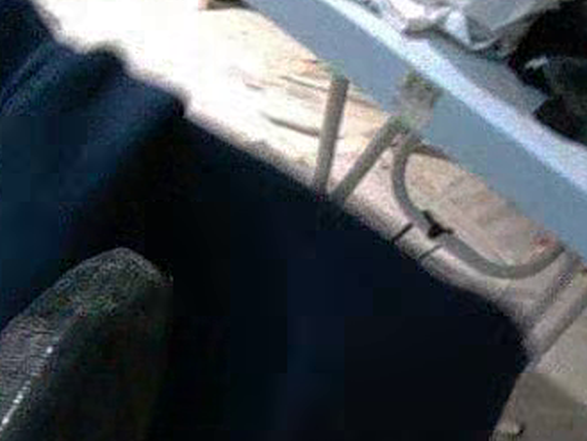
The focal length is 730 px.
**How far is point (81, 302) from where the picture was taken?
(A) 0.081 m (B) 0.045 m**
(A)

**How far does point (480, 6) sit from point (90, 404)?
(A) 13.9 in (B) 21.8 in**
(B)

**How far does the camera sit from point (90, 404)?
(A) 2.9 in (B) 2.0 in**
(A)

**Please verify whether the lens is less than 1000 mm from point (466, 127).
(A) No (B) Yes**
(B)

